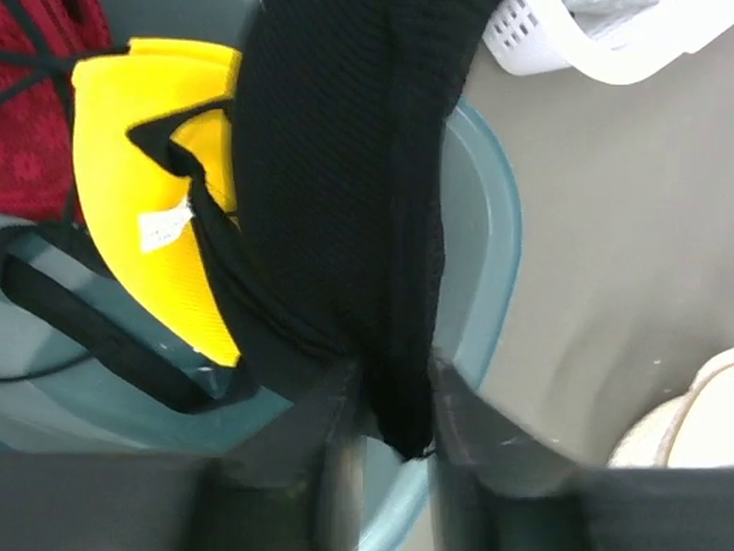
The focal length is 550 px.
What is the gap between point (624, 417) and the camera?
35.3 centimetres

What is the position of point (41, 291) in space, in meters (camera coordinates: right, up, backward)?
(-0.160, -0.008, -0.277)

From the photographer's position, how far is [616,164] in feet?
1.181

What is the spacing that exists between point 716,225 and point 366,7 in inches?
14.20

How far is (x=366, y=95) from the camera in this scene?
11.8 cm

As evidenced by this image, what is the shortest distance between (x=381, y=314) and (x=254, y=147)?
0.167ft

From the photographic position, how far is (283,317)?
0.485ft

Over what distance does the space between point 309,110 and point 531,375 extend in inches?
10.34

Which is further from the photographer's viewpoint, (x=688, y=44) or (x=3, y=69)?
(x=688, y=44)

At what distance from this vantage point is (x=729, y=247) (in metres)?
0.378

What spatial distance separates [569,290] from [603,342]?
42 mm

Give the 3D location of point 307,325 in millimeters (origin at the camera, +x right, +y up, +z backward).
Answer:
(-15, -13, -144)

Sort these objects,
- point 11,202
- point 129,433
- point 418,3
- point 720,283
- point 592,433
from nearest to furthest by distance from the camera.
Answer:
1. point 418,3
2. point 11,202
3. point 129,433
4. point 592,433
5. point 720,283

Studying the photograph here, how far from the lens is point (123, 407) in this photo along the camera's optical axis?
0.286 meters

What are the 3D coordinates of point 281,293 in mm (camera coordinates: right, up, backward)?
(-22, -5, -146)

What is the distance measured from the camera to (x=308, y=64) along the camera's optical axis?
0.400 ft

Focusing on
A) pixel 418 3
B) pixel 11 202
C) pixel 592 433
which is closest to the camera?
pixel 418 3

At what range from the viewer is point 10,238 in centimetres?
27.5

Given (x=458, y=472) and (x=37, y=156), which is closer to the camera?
(x=458, y=472)

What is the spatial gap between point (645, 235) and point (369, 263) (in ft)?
0.987

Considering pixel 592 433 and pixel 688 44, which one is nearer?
pixel 688 44

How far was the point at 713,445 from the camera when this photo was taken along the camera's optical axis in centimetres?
29.0

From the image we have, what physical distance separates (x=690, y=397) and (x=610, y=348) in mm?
70
